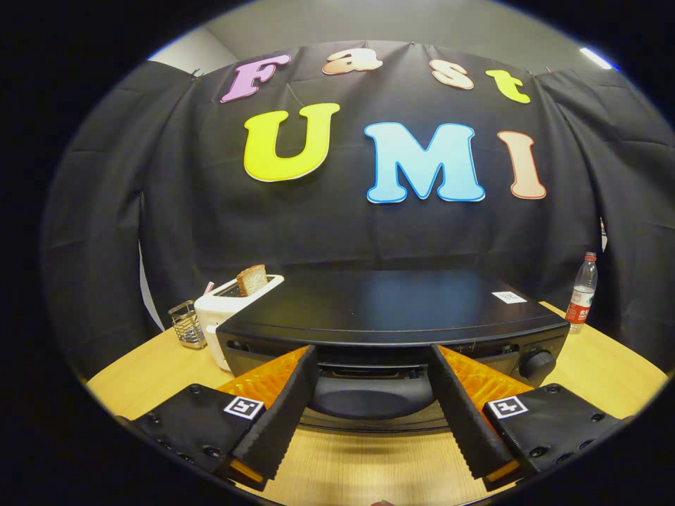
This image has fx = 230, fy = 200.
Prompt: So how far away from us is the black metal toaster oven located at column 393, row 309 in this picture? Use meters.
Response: About 0.203 meters from the camera.

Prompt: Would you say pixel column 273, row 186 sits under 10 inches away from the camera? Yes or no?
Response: No.

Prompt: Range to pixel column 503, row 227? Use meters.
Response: Roughly 0.559 meters from the viewpoint.

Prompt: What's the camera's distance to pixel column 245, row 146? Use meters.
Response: The depth is 0.638 meters.

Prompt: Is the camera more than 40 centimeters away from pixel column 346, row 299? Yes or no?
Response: No.

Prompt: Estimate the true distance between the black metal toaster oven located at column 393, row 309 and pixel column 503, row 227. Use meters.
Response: They're about 0.589 meters apart.

